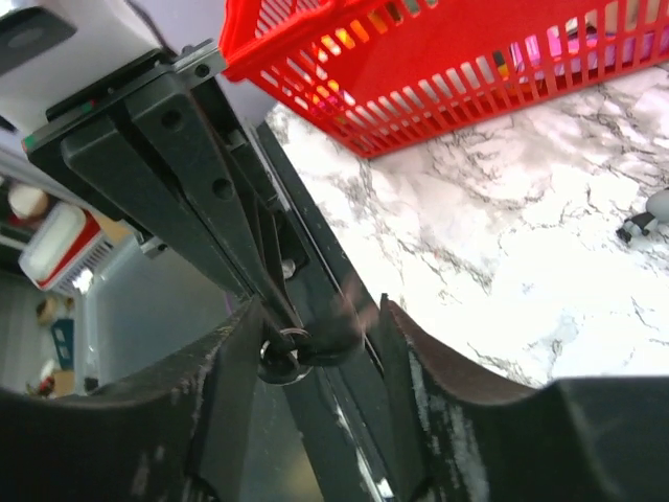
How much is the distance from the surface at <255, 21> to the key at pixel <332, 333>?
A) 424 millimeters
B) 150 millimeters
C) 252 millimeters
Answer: A)
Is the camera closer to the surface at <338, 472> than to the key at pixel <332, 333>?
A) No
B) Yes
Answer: A)
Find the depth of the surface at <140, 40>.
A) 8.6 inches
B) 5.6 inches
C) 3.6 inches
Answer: B)
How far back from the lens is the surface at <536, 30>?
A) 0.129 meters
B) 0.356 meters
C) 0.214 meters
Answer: B)
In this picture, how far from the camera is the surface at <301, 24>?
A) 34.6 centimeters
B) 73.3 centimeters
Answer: A)
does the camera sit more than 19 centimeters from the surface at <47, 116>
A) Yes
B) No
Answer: B)
